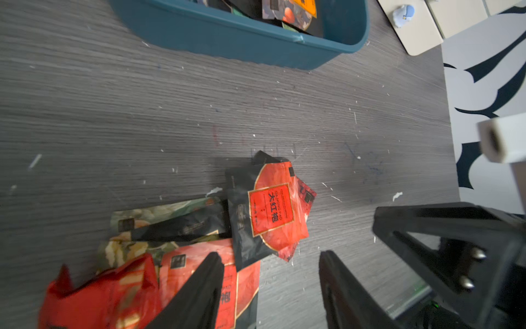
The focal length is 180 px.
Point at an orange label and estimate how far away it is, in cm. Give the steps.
Location: (271, 204)
Edge pixels: (266, 188), (274, 228)
Apparent size = √((274 - 266)² + (228 - 188)²) = 41 px
Physical size ≈ 3.6 cm
Depth = focal length × physical size / apparent size = 180 × 3.6 / 41 = 15.8 cm
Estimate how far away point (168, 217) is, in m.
0.14
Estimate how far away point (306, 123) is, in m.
0.23
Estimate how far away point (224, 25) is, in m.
0.13
